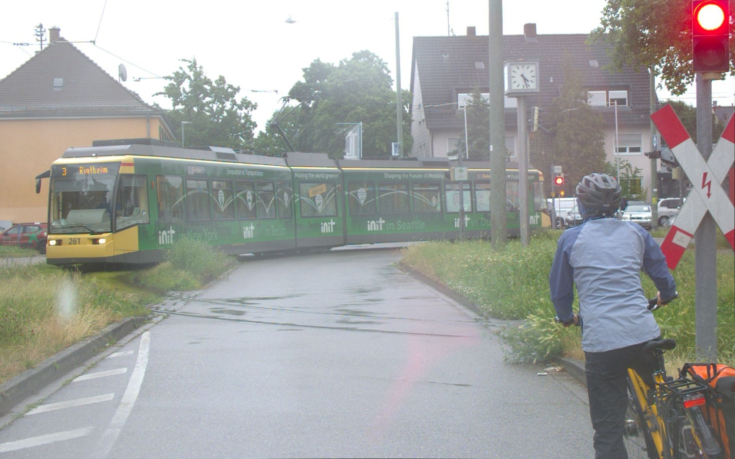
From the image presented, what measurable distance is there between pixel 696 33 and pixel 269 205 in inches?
550

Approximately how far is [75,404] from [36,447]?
0.77 meters

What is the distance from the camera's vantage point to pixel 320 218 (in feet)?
147

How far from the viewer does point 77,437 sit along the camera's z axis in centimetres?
872

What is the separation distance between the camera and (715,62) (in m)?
40.2

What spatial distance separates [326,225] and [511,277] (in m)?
25.6

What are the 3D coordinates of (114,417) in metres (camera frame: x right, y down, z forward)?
(-1.75, 1.34, 9.16)

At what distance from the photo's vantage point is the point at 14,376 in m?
10.8

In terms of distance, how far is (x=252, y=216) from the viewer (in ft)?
129

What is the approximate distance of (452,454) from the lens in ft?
26.4

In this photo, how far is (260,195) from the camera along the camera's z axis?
131 feet

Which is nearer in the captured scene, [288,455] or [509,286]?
[288,455]

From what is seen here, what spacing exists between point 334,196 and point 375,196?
2.32 metres

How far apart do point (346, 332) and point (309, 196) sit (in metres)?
28.8

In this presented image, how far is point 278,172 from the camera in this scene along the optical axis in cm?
4156

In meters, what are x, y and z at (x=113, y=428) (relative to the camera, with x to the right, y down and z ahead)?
(-1.69, 1.36, 8.81)

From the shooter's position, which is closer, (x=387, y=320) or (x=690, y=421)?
(x=690, y=421)

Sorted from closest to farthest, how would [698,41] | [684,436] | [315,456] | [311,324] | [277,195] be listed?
[684,436]
[315,456]
[311,324]
[698,41]
[277,195]

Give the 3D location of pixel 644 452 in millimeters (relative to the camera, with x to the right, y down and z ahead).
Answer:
(1399, 1133, 6577)

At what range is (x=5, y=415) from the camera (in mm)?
8999

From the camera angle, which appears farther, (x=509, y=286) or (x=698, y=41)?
(x=698, y=41)

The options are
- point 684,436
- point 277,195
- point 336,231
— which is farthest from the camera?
point 336,231

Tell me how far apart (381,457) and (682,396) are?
2637mm
